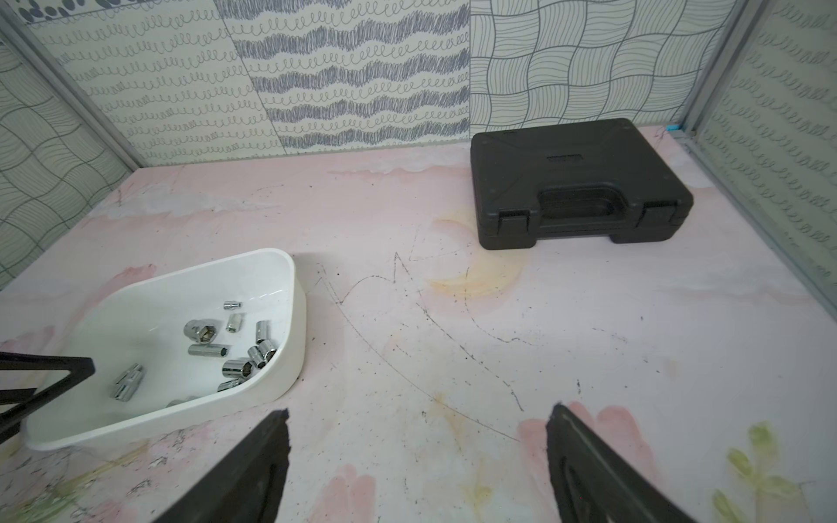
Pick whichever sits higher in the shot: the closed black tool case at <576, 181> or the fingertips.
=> the closed black tool case at <576, 181>
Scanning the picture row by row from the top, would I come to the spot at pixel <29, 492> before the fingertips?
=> no
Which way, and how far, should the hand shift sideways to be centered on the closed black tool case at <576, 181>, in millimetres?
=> right 196 millimetres
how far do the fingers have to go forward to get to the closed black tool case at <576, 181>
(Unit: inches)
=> 11.9 inches
